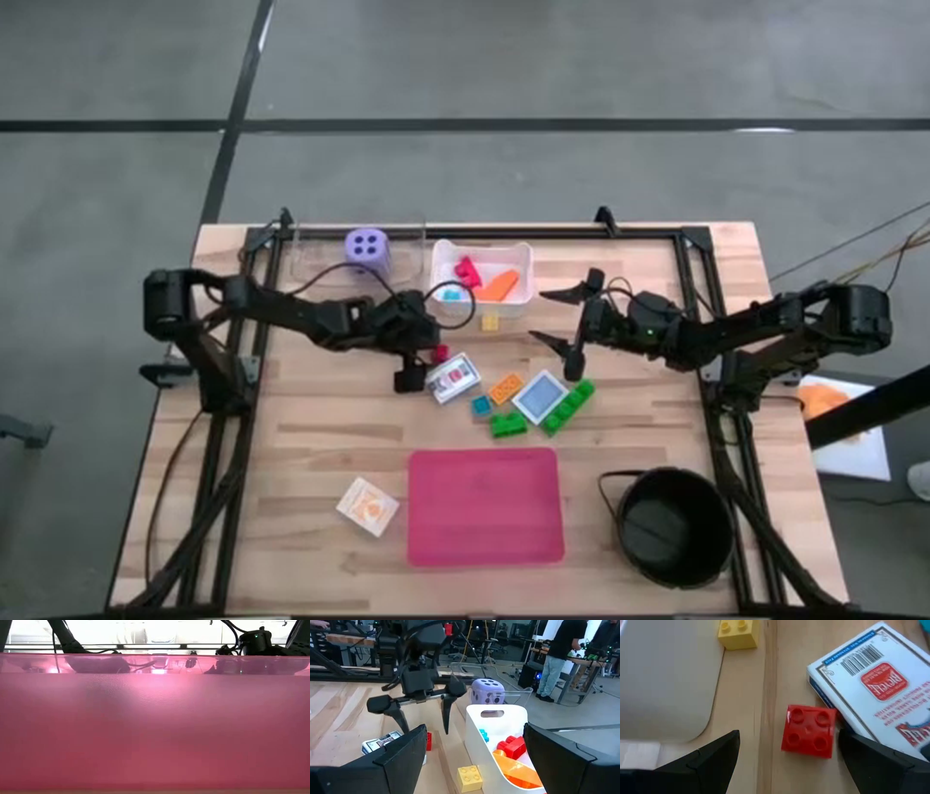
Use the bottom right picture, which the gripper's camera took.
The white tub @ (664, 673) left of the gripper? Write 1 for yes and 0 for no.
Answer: 1
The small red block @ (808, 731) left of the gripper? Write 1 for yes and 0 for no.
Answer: 0
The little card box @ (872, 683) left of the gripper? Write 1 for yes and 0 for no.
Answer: 0
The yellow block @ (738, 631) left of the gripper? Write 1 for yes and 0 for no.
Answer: 1
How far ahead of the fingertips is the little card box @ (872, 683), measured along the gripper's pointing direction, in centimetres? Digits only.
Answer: 0.6
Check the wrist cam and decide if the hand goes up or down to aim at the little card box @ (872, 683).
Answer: up
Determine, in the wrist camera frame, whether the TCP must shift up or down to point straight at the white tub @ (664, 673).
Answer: up
